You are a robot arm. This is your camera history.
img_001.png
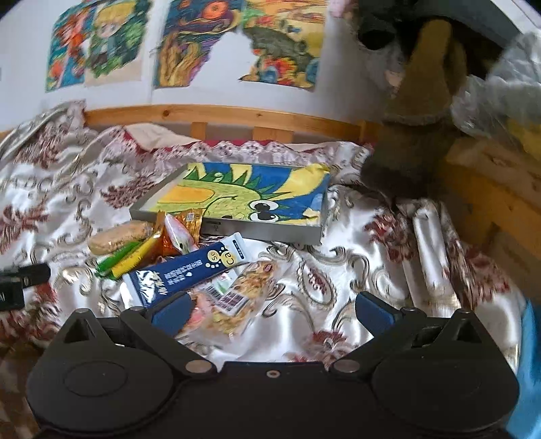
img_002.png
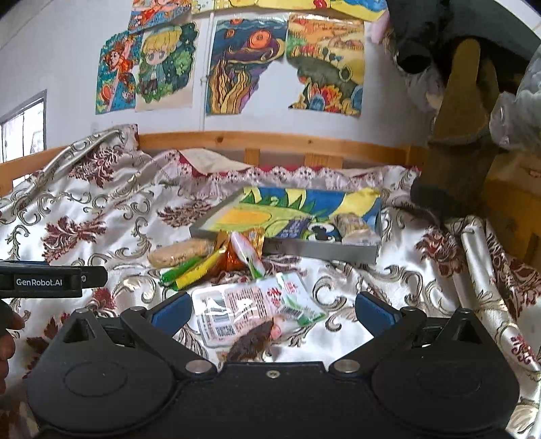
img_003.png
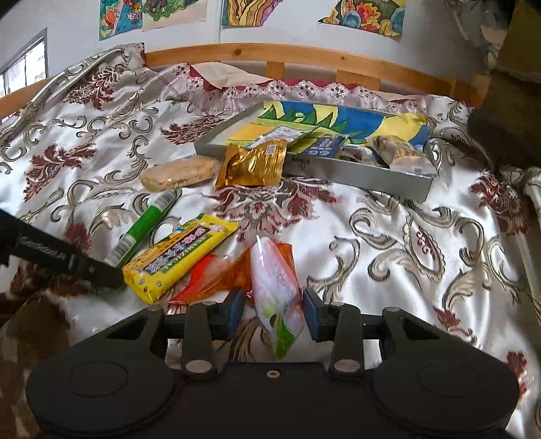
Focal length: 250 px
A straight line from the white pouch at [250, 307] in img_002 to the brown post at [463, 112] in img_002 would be 45.2 cm long.
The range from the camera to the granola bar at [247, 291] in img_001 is 27.0 cm.
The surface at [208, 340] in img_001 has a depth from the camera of 22.5 cm.
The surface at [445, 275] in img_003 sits 21.0 cm from the camera.
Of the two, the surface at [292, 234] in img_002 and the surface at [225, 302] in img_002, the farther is the surface at [292, 234] in img_002.
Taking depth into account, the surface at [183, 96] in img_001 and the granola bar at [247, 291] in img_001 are 70.0 cm apart.
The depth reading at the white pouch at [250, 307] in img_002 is 30.6 cm.
